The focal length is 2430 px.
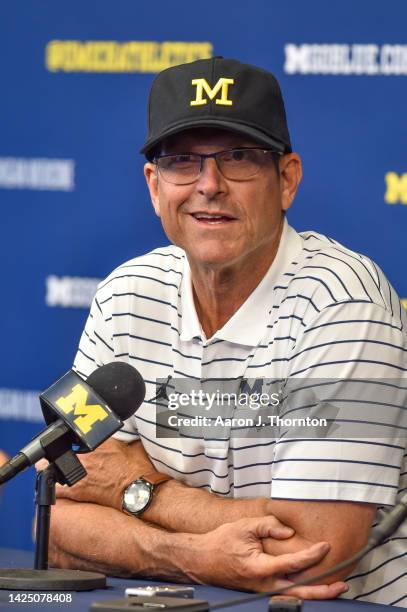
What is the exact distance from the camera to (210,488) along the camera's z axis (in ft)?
17.1

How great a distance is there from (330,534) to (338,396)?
33cm

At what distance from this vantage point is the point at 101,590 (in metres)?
4.49

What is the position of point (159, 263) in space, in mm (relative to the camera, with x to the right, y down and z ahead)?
(-105, -101, 5781)

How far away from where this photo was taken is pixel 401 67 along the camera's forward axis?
601 centimetres

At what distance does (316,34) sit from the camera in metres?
6.24

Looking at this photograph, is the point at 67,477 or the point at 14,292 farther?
the point at 14,292

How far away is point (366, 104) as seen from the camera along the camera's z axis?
6.13m

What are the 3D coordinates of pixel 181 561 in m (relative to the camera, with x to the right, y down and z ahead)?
(-0.04, 0.51, 4.84)

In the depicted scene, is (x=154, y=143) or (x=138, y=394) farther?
(x=154, y=143)

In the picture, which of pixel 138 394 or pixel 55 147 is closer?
pixel 138 394

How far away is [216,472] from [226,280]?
47 cm

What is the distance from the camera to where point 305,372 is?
15.8 feet

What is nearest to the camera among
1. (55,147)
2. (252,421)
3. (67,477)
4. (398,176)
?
(67,477)

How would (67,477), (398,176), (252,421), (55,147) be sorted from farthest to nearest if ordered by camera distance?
(55,147) → (398,176) → (252,421) → (67,477)

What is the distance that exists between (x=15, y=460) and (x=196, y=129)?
1.39 meters

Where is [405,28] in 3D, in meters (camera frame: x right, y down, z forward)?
(0.50, -0.68, 5.99)

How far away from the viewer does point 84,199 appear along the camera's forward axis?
7121mm

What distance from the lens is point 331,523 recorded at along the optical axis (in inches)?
179

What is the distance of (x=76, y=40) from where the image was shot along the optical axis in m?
7.06

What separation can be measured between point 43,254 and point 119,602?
367 centimetres

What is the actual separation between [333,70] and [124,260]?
1061 millimetres

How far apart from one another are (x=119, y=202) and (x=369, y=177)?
42.3 inches
